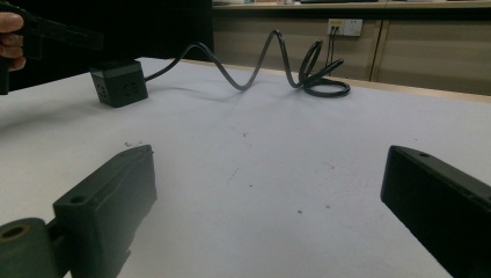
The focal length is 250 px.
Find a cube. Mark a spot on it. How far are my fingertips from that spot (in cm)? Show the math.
Where the fingertips would meet: pixel (264, 158), depth: about 11.2 cm
Cube: pixel (118, 83), depth: about 35.9 cm
Ahead = object depth - fingertip depth = 35.9 - 11.2 = 24.7 cm
Right of the fingertips: about -18.9 cm
Down from the fingertips: about -8.8 cm
Distance = sqrt(ahead^2 + right^2 + down^2) = sqrt(24.7^2 + (-18.9)^2 + (-8.8)^2) = 32.3 cm
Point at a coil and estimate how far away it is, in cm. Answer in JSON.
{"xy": [323, 81], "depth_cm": 41.5}
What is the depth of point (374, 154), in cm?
24.3
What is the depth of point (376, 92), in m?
0.382
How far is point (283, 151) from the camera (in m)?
0.255
